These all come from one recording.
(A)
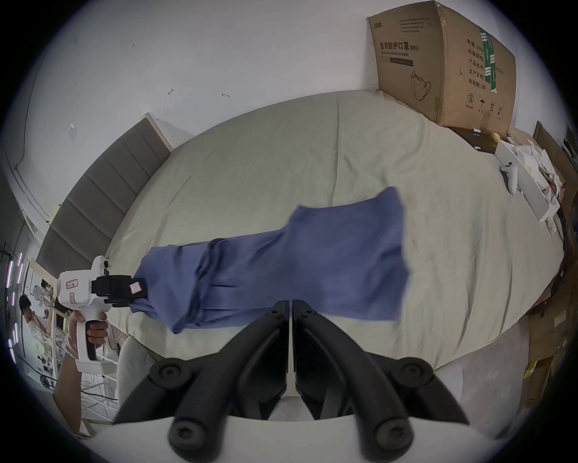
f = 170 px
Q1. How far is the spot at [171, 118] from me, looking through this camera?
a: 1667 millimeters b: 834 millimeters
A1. b

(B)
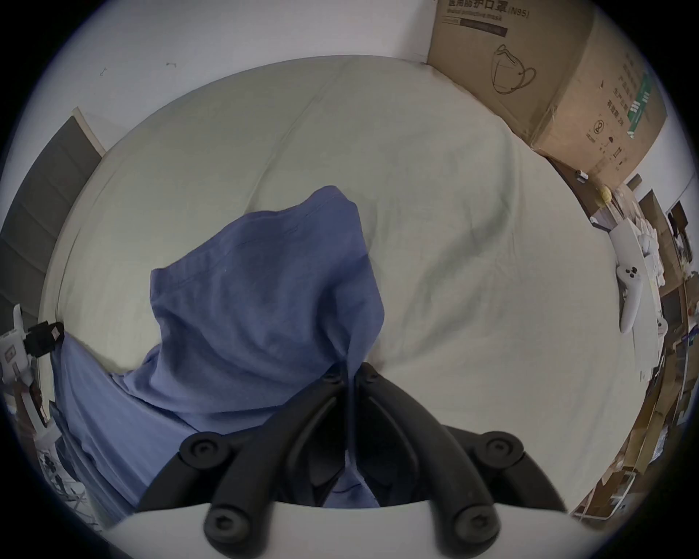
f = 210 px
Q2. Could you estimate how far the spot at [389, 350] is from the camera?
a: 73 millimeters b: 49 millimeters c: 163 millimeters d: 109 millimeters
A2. d

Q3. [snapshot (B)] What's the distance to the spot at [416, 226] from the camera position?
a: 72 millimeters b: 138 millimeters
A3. b

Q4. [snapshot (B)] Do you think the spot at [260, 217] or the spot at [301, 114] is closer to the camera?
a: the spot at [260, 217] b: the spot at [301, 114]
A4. a

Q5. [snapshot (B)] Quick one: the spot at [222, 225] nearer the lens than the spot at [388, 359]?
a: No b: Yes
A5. a

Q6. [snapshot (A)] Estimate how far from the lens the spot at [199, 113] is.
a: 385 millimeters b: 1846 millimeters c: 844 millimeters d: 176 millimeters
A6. c

